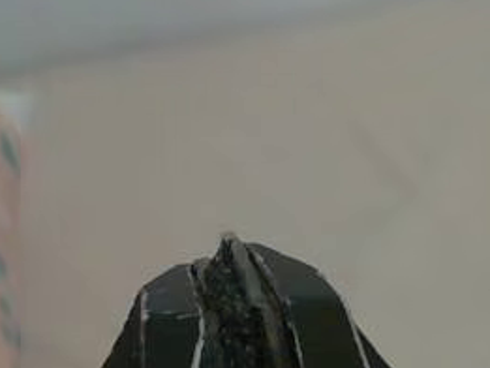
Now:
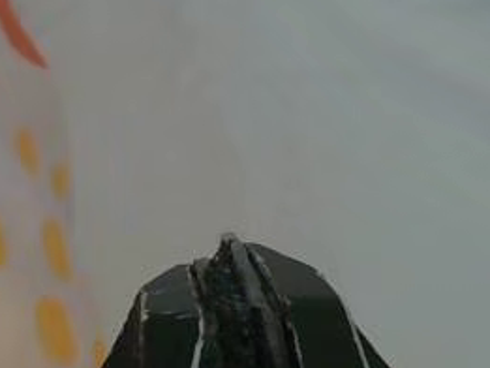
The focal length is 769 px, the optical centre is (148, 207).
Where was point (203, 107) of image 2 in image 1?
out of view
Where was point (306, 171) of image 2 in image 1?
out of view
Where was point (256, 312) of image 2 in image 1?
on the gripper
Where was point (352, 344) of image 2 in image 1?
on the gripper
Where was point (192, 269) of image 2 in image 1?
on the gripper
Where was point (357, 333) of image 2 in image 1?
on the gripper
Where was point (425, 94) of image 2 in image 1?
out of view
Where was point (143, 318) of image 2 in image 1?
on the gripper
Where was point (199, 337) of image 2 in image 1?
on the gripper
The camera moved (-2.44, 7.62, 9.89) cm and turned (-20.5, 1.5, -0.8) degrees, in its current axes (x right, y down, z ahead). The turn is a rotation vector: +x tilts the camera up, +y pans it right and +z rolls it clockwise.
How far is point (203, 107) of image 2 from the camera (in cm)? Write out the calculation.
Same point in image 1: out of view, so can't triangulate
Estimated depth ≈ 33.9 cm
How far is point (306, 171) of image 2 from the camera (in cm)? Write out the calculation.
Same point in image 1: out of view, so can't triangulate
Estimated depth ≈ 31.8 cm
